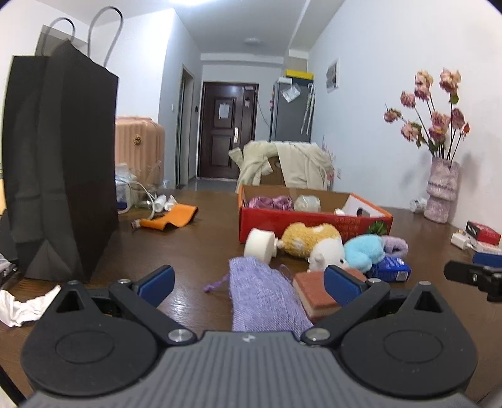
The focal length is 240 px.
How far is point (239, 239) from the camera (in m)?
0.435
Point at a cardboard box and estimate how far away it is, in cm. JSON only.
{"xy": [375, 220], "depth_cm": 43.1}
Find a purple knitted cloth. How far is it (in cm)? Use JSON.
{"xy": [265, 301], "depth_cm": 22.9}
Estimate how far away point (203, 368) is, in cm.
4.5
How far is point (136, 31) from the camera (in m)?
2.177
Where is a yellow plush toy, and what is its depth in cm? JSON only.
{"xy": [298, 240], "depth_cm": 37.7}
